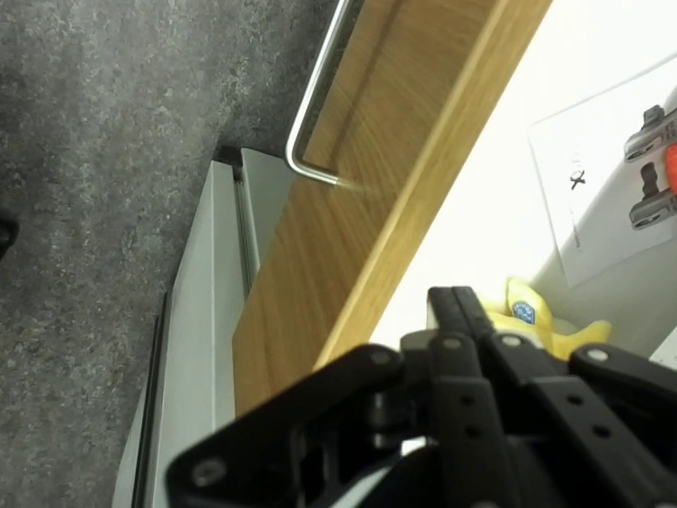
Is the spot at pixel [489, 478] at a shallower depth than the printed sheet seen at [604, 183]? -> yep
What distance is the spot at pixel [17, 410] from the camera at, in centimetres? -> 127.0 cm
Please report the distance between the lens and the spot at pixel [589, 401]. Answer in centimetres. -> 9.5 cm
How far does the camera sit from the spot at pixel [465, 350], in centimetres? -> 12.3 cm
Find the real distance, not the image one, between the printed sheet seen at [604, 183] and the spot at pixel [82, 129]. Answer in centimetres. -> 93.2 cm
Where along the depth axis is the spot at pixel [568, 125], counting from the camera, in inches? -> 12.3 in
